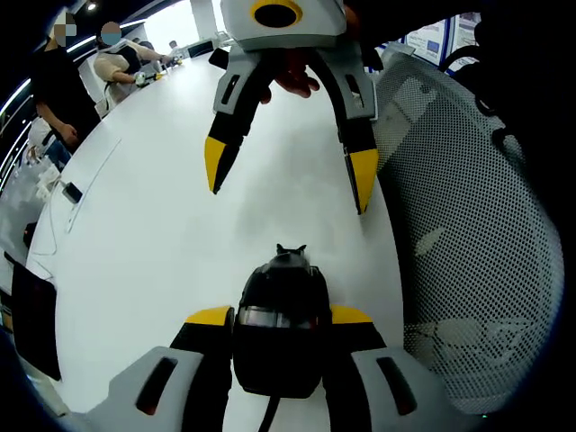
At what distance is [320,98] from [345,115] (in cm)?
28.5

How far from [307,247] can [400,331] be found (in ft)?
0.406

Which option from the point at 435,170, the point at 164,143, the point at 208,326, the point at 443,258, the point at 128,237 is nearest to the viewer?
the point at 208,326

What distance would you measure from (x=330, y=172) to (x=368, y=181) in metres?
0.099

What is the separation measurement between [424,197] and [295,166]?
0.528 ft

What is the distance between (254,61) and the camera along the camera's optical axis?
107mm

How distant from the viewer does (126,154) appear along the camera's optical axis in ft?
0.978

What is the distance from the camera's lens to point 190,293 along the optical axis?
6.13 inches

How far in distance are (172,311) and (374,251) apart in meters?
0.206

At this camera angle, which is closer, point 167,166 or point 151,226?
point 151,226

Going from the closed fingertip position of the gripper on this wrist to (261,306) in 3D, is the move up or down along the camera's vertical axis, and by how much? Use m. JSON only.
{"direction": "up", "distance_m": 0.021}

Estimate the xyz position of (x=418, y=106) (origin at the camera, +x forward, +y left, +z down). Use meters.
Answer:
(0.176, -0.180, -0.152)

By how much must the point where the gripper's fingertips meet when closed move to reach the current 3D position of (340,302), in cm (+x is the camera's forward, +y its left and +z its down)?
(3.2, -4.4, 1.3)

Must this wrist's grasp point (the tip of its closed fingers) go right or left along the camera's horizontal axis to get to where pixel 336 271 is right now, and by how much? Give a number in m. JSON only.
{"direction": "right", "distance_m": 0.043}

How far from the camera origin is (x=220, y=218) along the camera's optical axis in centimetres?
19.7

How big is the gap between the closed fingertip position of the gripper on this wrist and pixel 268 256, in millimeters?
65

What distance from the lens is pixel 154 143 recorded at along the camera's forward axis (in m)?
0.298

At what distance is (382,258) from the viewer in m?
0.164

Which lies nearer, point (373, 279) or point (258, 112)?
point (373, 279)

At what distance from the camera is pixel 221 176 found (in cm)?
15.7

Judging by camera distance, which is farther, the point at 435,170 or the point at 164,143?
the point at 164,143

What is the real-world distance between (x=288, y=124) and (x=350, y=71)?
0.195 metres

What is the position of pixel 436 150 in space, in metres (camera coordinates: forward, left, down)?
(0.156, -0.175, -0.078)

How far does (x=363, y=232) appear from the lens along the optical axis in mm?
180

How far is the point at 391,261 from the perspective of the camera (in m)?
0.162

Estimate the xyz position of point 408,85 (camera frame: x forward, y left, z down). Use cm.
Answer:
(18.0, -17.9, -19.4)

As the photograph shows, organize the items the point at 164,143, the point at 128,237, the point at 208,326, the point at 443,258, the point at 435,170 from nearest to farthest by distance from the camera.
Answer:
the point at 208,326, the point at 443,258, the point at 435,170, the point at 128,237, the point at 164,143
